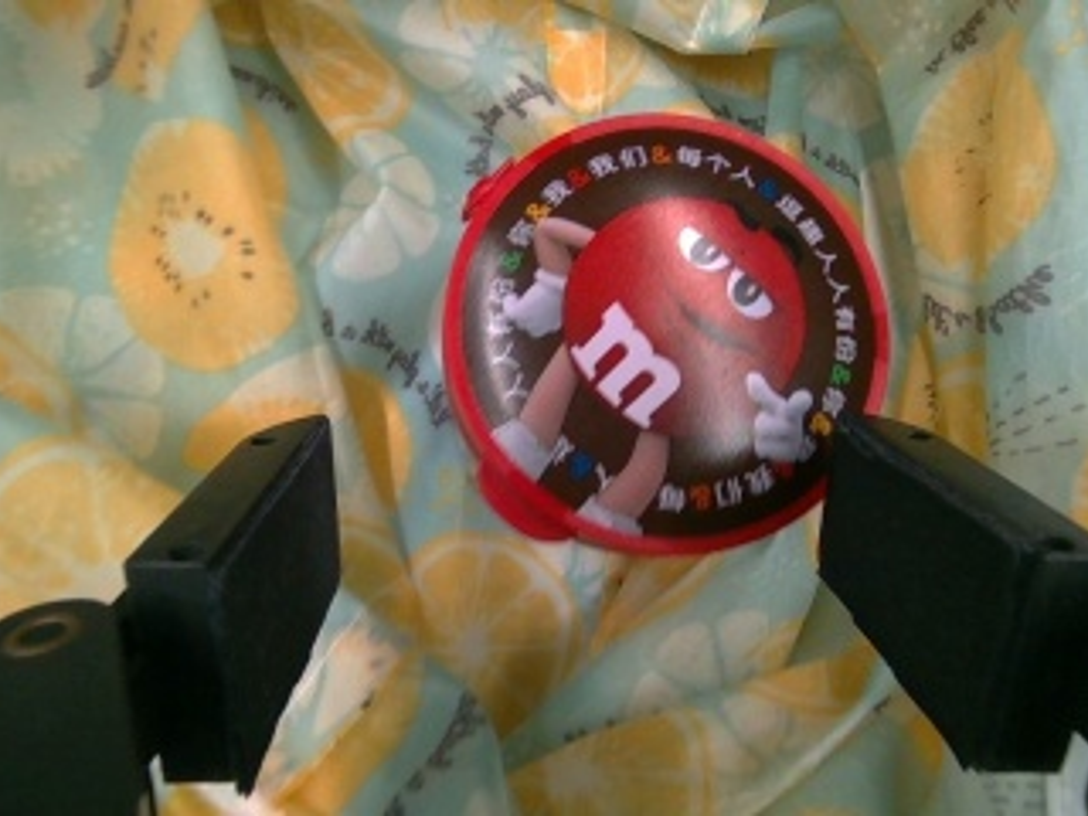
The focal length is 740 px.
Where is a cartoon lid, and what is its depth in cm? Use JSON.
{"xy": [668, 334], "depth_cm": 10.2}
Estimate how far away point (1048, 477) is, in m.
0.130
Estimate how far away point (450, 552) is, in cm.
16.3
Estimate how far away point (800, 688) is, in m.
0.138
